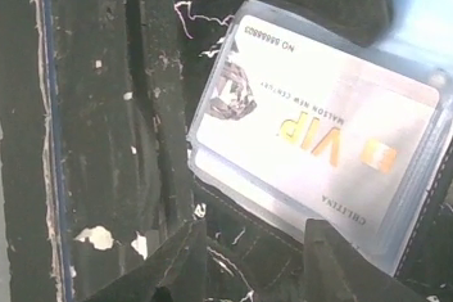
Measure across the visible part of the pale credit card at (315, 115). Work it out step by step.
Actual span ≈ 5.5 cm
Opposite edges: (284, 193), (342, 52)
Apparent span = sqrt((342 - 284)^2 + (193 - 52)^2) = 152 px
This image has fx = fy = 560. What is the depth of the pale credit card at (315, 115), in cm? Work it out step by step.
Distance from the camera = focal length * actual span / apparent span = 560 * 5.5 / 152 = 20.3 cm
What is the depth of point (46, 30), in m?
0.316
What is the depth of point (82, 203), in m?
0.299
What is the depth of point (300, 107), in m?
0.205
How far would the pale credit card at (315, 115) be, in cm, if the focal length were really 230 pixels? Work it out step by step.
Distance from the camera = focal length * actual span / apparent span = 230 * 5.5 / 152 = 8.3 cm
